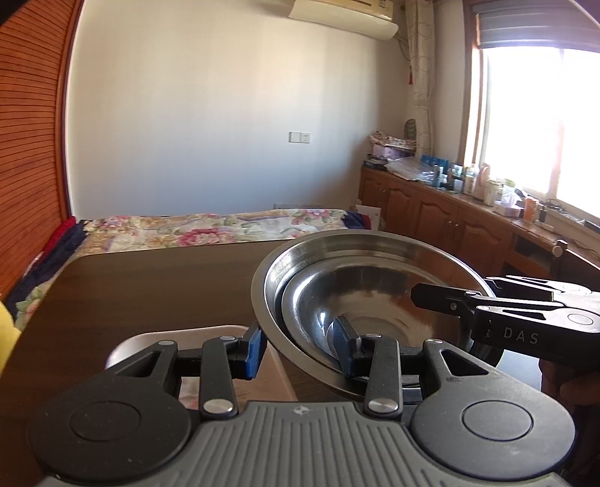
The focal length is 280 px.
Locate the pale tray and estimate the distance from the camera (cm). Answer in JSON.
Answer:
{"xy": [188, 335], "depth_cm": 22.9}

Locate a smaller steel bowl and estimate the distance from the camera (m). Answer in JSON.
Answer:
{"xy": [360, 311], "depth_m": 0.194}

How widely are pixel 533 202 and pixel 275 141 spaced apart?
1.827 m

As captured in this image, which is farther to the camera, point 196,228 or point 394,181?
point 394,181

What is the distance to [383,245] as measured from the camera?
0.692 ft

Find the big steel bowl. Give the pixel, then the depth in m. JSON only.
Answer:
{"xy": [375, 244], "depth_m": 0.212}

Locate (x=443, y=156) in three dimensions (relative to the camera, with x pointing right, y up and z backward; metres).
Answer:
(1.089, 0.798, -1.854)

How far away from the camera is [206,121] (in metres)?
1.794

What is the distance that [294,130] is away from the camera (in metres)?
2.034

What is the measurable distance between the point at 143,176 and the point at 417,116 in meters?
2.206

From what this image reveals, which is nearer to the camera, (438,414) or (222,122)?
(438,414)

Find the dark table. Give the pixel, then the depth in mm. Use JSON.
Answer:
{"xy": [150, 285], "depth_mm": 348}

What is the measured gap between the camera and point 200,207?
2.062 meters

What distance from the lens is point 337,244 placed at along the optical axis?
0.688ft

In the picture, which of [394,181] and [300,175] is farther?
[300,175]

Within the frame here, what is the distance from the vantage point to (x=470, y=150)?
164.2 cm

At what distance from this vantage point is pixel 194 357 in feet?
0.287

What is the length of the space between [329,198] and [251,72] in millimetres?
1253

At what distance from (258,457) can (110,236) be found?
4.253ft

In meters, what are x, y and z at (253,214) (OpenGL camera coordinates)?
(-0.264, 0.249, -1.489)

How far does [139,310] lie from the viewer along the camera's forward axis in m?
0.297
